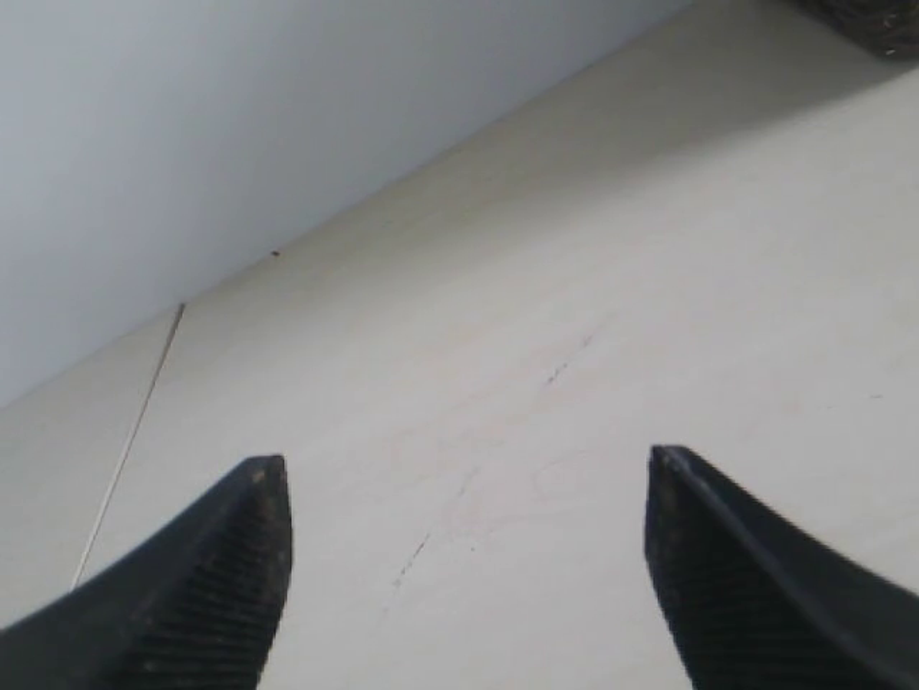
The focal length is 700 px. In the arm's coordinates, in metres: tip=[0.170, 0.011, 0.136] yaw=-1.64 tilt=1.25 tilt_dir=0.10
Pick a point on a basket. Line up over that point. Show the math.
Basket: pixel (882, 25)
Where the gripper would land: below the image
Offset right in the image ~ 0.197 m
Offset up in the image ~ 0.352 m
Image right, in the arm's axes = (cos(yaw), sin(yaw)) = (cos(-1.64), sin(-1.64)) = (-0.069, -0.998)
Image up, in the arm's axes = (-sin(yaw), cos(yaw)) = (0.998, -0.069)
Move = offset right * image right + offset up * image up = 0.197 * (-0.069, -0.998) + 0.352 * (0.998, -0.069) = (0.338, -0.221) m
Goal = tip + move = (0.170, 0.011) + (0.338, -0.221) = (0.508, -0.210) m
Distance to move = sqrt(0.338**2 + (-0.221)**2) = 0.404 m
Lined up already (within 0.02 m)? 0.404 >= 0.02, so no
